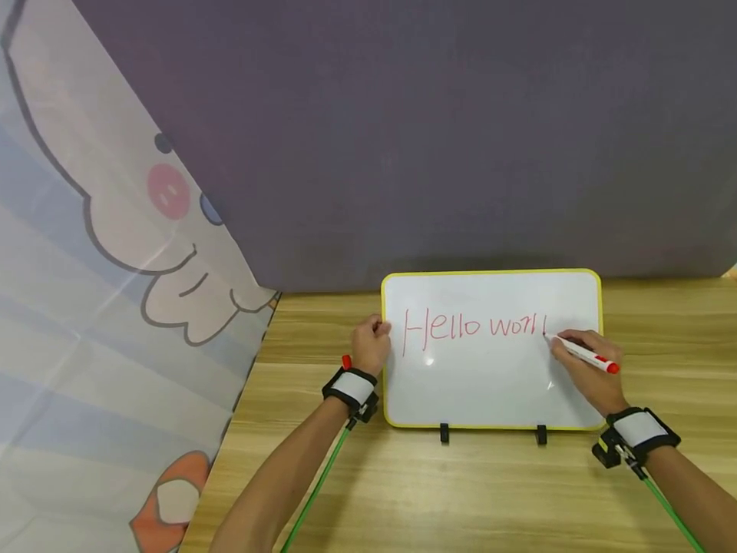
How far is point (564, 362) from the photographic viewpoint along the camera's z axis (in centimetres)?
45.9

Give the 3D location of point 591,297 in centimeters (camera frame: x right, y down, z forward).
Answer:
(34.9, 3.6, 50.8)

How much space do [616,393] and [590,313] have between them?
0.142 m

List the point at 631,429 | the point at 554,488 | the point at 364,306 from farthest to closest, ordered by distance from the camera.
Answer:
the point at 364,306 > the point at 554,488 > the point at 631,429

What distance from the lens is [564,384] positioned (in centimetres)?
51.5

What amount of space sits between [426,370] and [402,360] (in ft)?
0.141

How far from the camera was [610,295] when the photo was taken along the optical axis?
0.651 m

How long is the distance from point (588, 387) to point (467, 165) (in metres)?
0.415

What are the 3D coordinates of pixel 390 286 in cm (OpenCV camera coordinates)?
(3.8, 2.0, 57.9)

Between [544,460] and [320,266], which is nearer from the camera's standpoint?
[544,460]

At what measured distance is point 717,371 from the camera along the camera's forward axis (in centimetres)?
53.8

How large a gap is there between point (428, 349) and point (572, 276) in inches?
10.42

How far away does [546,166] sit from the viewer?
572 millimetres

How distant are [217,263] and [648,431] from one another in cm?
67.7

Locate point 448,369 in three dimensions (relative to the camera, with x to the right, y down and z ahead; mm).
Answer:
(130, 168, 554)

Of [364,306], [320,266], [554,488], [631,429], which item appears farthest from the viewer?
[364,306]

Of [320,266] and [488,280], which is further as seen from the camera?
[320,266]

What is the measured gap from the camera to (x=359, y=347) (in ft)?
1.712

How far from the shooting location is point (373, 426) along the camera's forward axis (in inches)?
23.13

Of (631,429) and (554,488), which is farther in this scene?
(554,488)

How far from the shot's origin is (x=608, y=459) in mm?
422

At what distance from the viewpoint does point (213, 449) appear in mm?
610

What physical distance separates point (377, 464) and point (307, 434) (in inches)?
8.40
